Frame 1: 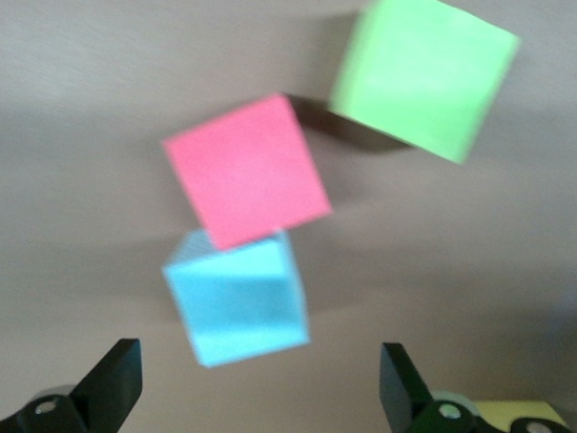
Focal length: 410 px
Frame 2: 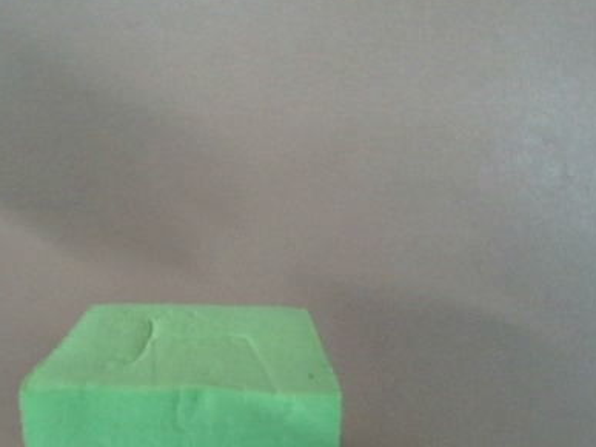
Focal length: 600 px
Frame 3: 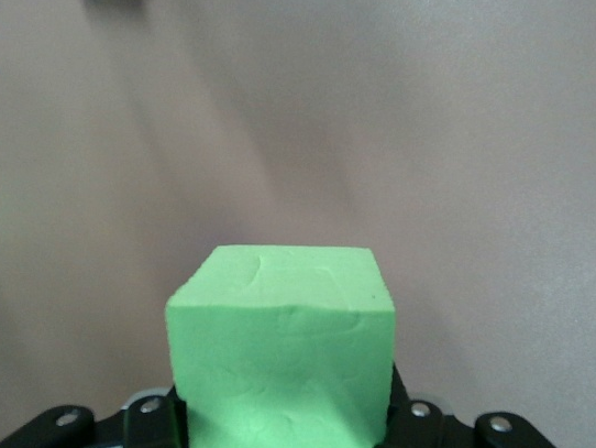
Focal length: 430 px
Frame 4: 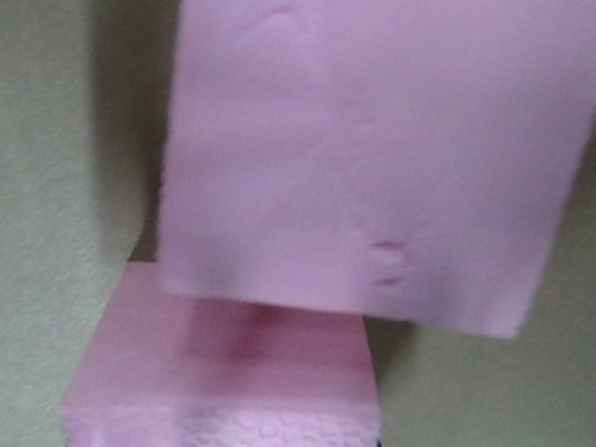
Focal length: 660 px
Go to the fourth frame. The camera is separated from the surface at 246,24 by 9.2 cm.
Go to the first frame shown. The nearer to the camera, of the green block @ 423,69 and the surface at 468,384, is the green block @ 423,69.
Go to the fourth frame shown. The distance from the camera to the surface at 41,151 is 15.7 cm.
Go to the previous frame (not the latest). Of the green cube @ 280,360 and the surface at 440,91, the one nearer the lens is the green cube @ 280,360.
